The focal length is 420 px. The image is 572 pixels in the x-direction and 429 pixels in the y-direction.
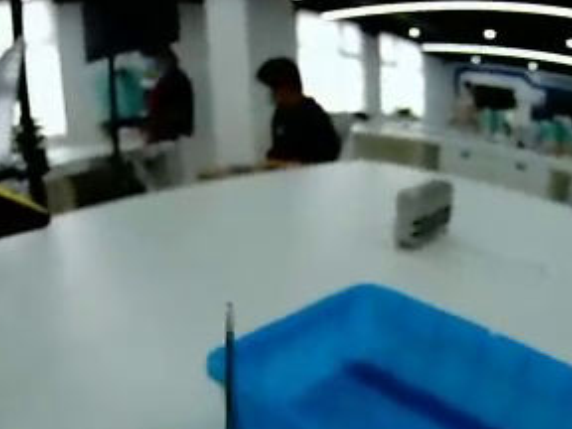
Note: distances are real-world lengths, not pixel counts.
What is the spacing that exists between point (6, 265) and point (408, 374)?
1.552 ft

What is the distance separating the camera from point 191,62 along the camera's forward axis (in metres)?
4.146

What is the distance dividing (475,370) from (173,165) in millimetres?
2107

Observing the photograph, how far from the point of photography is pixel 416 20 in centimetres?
482.1

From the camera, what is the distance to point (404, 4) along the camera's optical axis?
4291 mm

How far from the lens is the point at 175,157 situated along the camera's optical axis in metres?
2.163

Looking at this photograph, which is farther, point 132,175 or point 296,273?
point 132,175

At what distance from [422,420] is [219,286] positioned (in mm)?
222

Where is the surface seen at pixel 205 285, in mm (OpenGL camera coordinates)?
(-73, -64, -374)

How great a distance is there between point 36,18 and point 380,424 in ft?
14.234

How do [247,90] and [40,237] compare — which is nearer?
[40,237]

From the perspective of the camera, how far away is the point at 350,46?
16.874 feet

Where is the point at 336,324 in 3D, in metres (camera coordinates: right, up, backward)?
(0.029, -0.061, -0.231)

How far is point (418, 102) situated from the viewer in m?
5.797

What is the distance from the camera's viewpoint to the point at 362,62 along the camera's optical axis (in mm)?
5306

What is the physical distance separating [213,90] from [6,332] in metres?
3.891

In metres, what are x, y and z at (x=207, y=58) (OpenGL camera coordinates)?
(-0.739, 1.634, -4.100)

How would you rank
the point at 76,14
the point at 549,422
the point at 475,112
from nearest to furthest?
the point at 549,422, the point at 76,14, the point at 475,112

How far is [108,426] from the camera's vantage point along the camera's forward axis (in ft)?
0.627

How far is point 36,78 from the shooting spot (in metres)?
3.348

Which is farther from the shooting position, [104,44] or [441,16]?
[441,16]

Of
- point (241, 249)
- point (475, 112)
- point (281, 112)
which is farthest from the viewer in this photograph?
point (475, 112)

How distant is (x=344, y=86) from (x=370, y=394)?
5.304 meters
